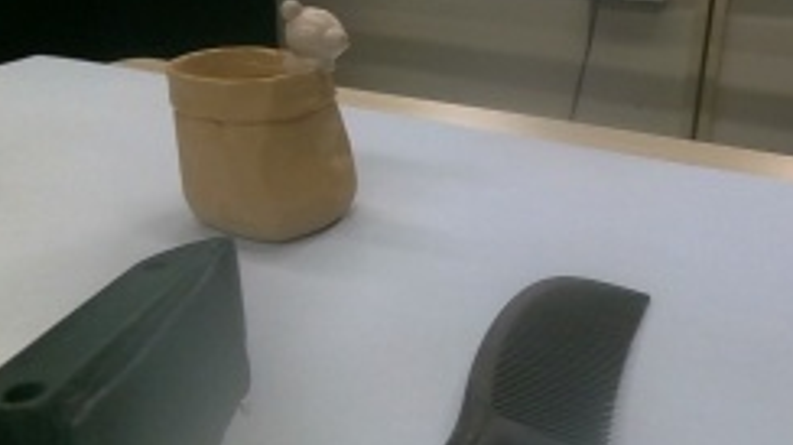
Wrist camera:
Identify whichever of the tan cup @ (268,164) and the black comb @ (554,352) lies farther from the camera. The more distant is the tan cup.
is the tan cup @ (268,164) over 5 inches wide No
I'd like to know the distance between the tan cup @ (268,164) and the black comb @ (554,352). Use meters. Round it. Around 0.16 meters, point to point.
